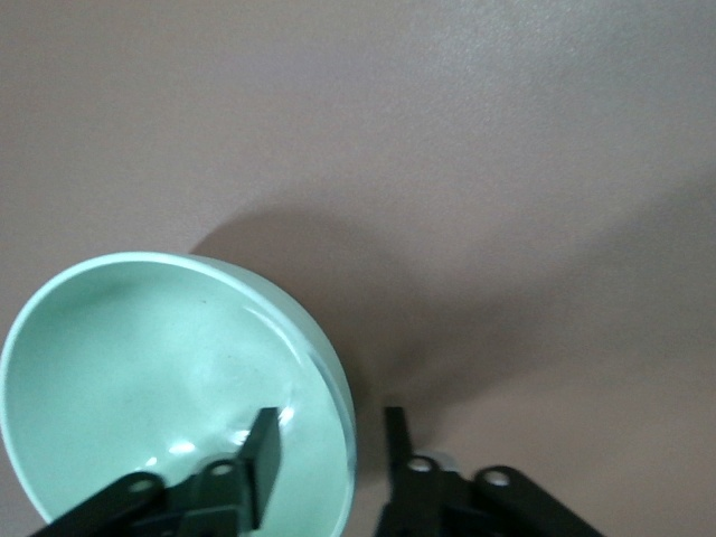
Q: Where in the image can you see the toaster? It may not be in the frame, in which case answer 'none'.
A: none
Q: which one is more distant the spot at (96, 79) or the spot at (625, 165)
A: The spot at (96, 79).
